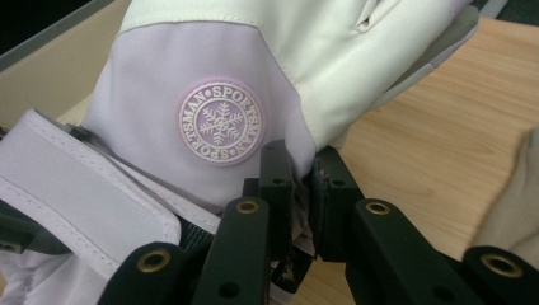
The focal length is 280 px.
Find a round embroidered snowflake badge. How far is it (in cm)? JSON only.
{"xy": [219, 116], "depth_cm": 9.1}
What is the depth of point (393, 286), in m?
0.051
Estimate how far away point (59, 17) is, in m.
0.328
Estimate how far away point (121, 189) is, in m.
0.092
